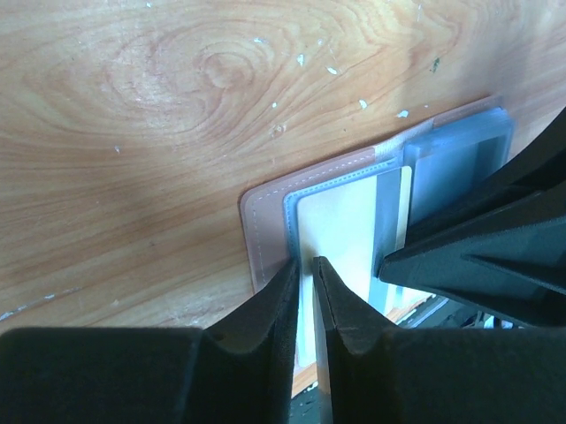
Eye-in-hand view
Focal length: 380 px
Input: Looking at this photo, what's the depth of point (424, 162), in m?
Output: 0.162
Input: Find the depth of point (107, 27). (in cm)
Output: 8.6
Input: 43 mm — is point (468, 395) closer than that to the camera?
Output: Yep
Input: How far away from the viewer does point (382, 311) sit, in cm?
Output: 19.7
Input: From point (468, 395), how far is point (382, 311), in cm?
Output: 17.6
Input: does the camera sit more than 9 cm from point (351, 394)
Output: Nope
